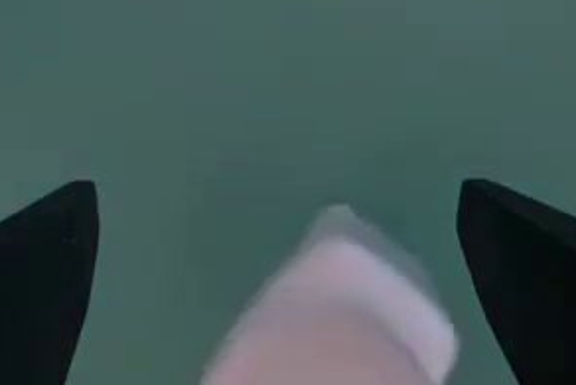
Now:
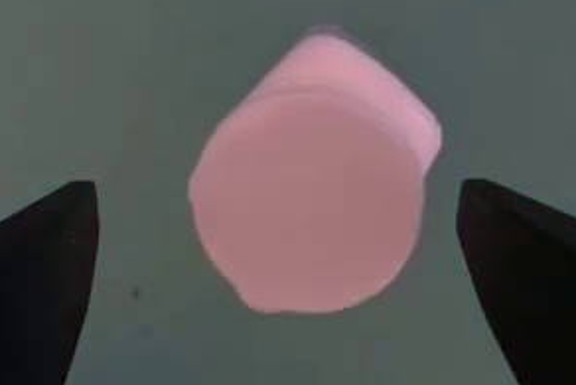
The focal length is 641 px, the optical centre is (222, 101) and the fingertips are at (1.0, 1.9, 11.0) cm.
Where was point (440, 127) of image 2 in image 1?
[456, 331]
